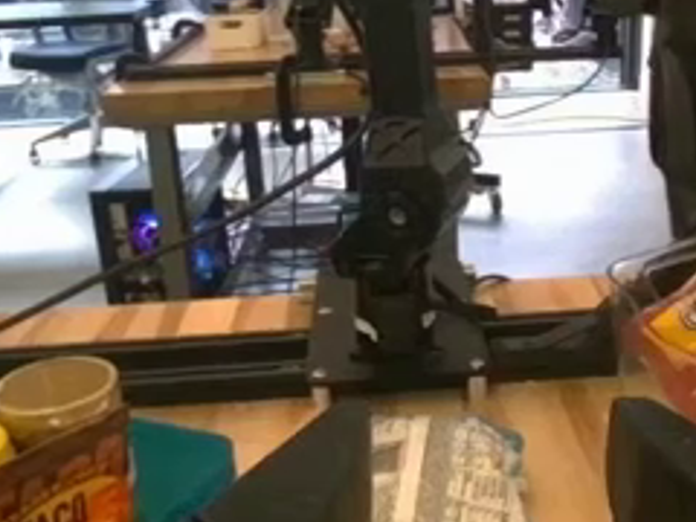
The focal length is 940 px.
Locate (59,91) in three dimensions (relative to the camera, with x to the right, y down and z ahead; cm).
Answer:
(-135.8, -80.2, 458.4)

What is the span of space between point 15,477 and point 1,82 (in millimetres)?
4537

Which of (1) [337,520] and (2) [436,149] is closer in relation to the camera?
(1) [337,520]

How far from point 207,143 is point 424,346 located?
2486 millimetres

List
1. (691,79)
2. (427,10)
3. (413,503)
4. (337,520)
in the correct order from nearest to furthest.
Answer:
(337,520) → (413,503) → (691,79) → (427,10)

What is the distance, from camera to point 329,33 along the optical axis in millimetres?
2024

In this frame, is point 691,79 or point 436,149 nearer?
point 691,79

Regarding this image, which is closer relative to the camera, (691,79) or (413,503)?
(413,503)

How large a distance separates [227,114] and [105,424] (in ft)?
5.017

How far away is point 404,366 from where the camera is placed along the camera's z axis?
639mm

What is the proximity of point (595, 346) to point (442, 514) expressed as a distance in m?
0.242

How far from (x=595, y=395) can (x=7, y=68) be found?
14.450ft

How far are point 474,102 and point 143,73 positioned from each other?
2.377 feet

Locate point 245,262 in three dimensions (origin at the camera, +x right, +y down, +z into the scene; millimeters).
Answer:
(-290, 6, 2736)

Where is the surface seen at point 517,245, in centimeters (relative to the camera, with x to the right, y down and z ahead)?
(55.8, -5.1, 304.4)

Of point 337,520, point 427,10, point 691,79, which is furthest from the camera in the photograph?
point 427,10

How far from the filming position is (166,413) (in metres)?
0.661

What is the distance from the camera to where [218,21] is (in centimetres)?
243.8

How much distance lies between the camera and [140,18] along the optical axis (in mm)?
3862

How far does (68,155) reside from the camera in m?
4.717

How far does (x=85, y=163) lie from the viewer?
4529mm

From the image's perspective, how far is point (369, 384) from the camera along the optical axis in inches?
25.15

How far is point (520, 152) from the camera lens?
4.167 m
